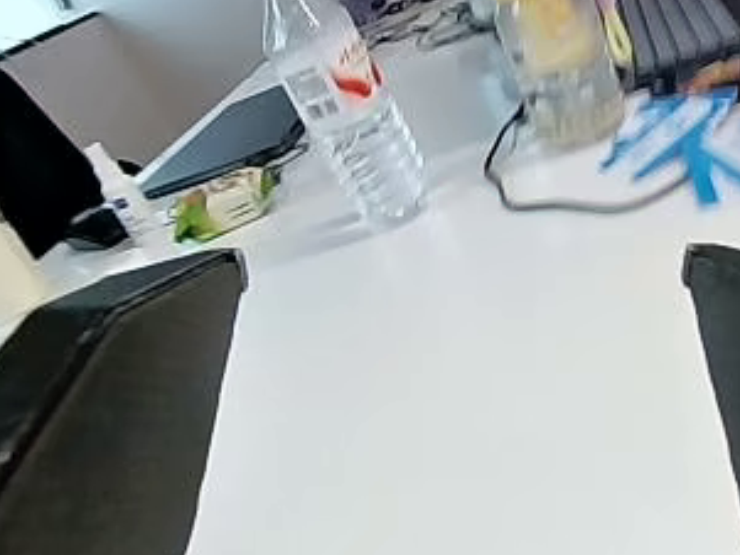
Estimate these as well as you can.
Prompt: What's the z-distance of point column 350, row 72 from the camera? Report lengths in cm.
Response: approximately 55.3 centimetres

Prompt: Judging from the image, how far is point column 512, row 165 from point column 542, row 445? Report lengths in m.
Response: approximately 0.327 metres

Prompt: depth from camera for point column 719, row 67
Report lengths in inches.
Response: approximately 22.8 inches

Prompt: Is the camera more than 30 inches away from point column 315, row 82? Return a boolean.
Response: false

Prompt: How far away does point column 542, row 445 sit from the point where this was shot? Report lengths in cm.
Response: approximately 34.2 centimetres

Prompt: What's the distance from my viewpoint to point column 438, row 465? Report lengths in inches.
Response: approximately 14.4 inches

